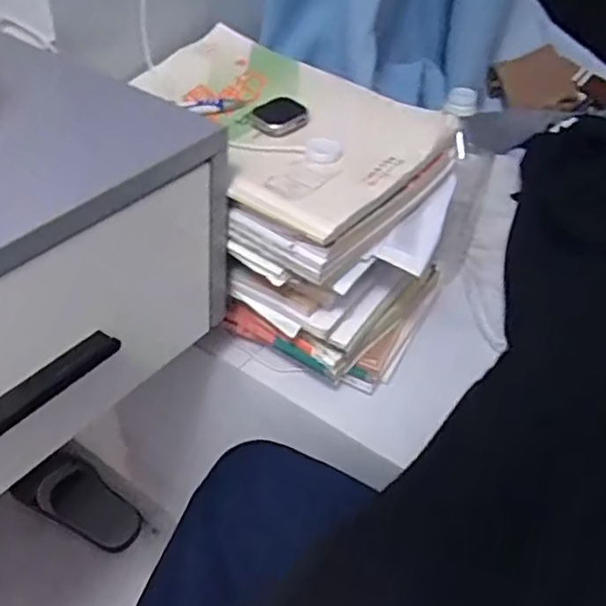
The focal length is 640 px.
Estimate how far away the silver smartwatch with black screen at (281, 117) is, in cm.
57.8
